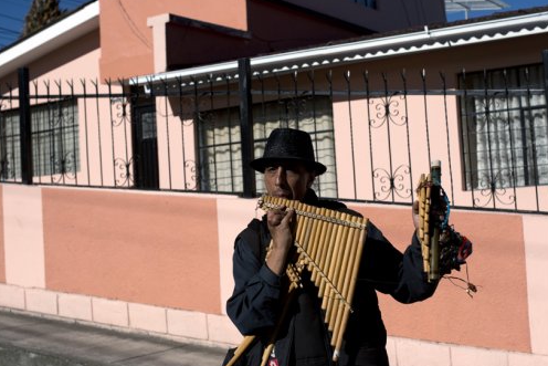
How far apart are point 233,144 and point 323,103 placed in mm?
1407

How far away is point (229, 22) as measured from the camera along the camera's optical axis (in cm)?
1200

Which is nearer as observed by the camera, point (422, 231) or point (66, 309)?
point (422, 231)

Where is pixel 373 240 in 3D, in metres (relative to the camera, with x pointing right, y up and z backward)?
(0.38, -0.22, -2.93)

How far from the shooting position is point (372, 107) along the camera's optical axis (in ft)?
30.1

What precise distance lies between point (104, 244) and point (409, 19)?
1106 cm

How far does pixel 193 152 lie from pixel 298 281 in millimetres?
8276

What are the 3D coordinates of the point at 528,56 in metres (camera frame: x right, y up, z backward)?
(2.78, 1.37, -8.37)

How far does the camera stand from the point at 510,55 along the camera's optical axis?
27.7ft

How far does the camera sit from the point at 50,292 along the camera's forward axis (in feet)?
26.8

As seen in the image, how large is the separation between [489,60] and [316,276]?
6486mm

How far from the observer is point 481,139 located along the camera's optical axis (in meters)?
8.70

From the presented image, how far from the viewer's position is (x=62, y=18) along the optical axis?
13.1m

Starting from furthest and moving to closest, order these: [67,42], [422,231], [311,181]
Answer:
[67,42] > [311,181] > [422,231]

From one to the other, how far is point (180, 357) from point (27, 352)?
1321 millimetres

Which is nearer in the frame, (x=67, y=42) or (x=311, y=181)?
(x=311, y=181)

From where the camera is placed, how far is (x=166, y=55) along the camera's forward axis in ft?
34.6

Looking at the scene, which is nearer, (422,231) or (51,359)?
(422,231)

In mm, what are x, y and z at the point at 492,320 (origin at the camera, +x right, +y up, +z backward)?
(1582, -993, -5586)

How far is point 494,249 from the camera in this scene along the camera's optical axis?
559 cm

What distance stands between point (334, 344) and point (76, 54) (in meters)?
11.9

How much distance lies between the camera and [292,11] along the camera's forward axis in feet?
42.3

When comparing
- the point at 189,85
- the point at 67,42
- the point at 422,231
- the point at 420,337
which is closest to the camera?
the point at 422,231
